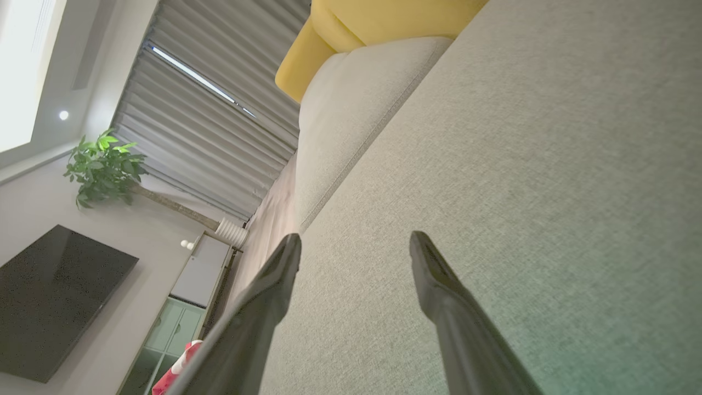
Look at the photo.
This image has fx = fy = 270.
Between the surface at x=68, y=333 and the surface at x=128, y=97, the nearer to the camera turns out to be the surface at x=68, y=333.
Going straight from the surface at x=179, y=230 to the surface at x=225, y=278 covers eighty-one centimetres.
The surface at x=225, y=278 is more remote from the camera than the surface at x=350, y=28 by one hundred eighty-eight centimetres.
